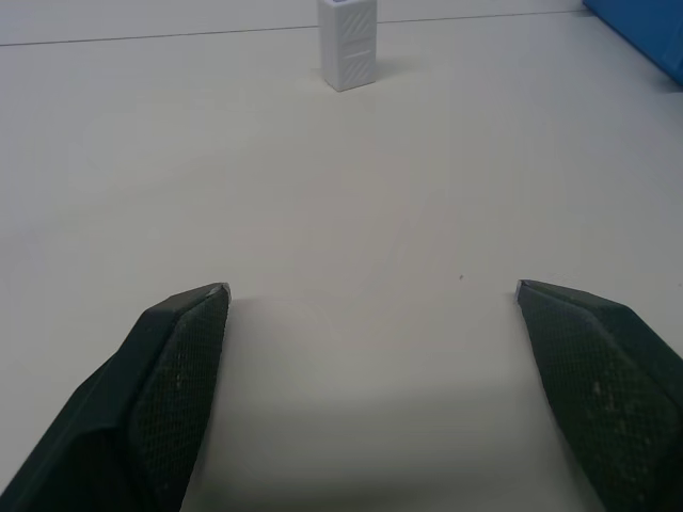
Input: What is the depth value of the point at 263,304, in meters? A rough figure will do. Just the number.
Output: 0.11
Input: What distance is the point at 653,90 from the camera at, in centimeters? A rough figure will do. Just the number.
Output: 18
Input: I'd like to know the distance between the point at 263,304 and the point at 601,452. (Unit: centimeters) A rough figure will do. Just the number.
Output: 8
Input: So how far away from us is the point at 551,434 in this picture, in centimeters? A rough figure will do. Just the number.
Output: 9
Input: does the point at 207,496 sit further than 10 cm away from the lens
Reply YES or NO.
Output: NO
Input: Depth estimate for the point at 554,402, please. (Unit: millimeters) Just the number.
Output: 80
